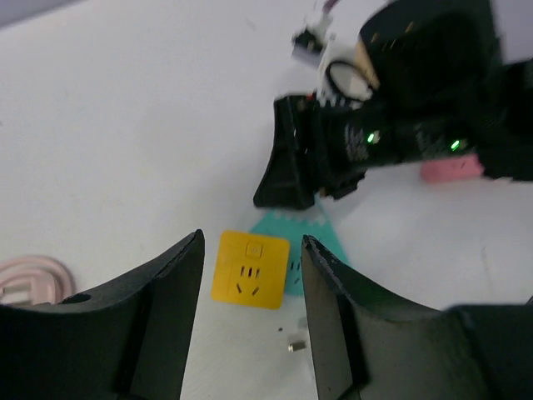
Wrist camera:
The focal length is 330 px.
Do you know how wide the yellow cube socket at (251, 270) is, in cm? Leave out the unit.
5.7

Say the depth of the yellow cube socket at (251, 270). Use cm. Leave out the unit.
26.9

